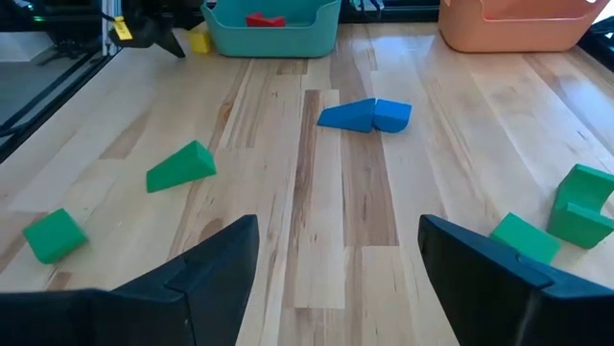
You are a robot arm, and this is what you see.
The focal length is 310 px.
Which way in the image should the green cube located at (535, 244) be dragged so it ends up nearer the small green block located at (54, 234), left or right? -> left
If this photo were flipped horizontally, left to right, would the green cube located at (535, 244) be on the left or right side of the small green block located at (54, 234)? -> left
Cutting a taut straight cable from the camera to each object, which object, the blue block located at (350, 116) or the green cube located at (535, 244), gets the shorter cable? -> the green cube
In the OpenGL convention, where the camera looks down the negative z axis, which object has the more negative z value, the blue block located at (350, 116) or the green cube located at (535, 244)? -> the blue block
